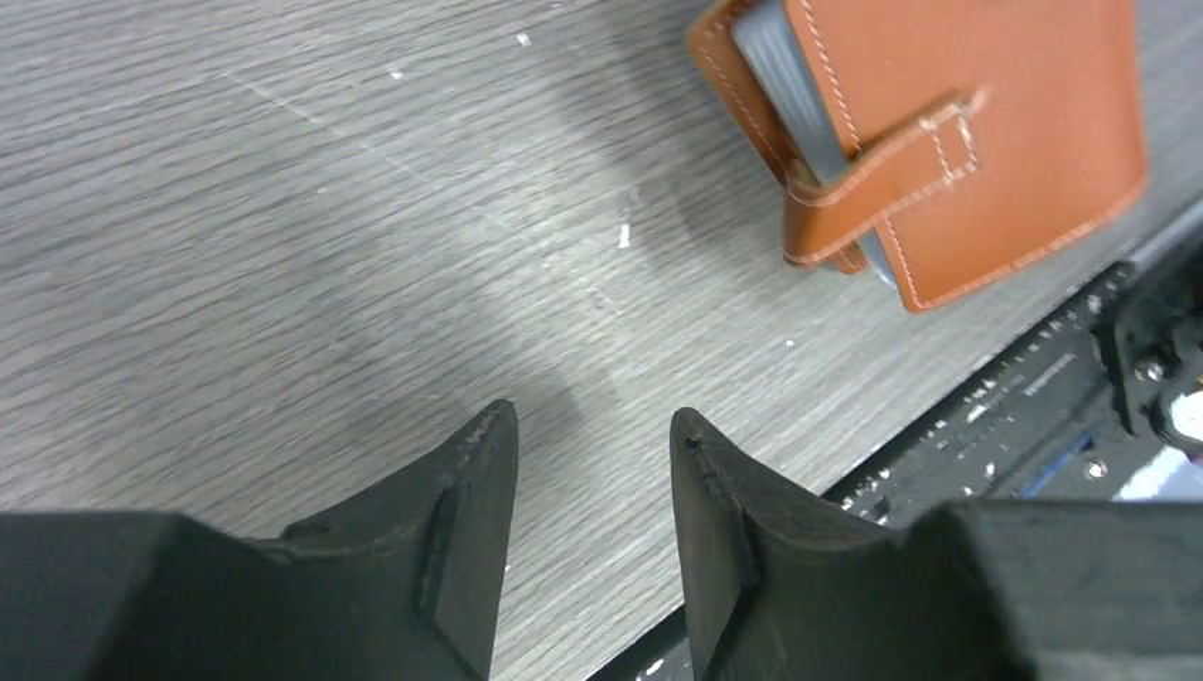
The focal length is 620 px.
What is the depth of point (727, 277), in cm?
19.2
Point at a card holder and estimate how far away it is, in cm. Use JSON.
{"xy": [975, 92], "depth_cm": 13.3}
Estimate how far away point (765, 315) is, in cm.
20.0
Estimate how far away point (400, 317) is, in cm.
15.0
